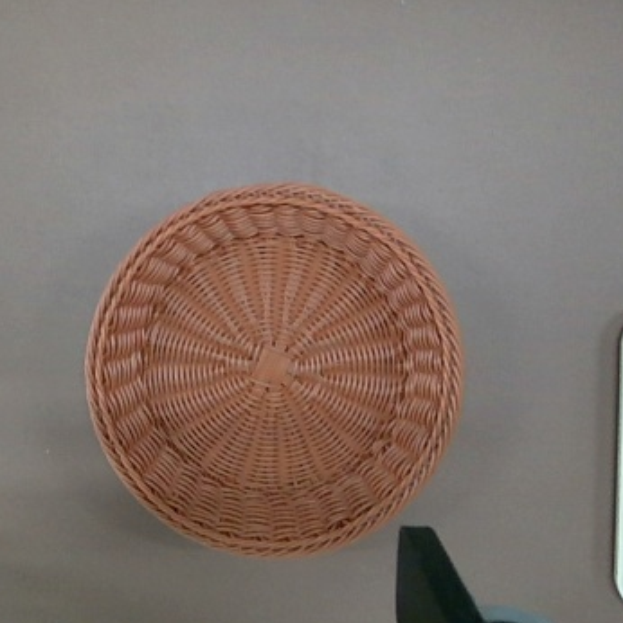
> how far sideways is the empty basket at [270, 366] from the tool tip
(Unit: millimetres) Count right as positive.
+32
> How much does the wrist need to advance for the fingertips to be even with the empty basket at [270, 366] (millimetres)?
421
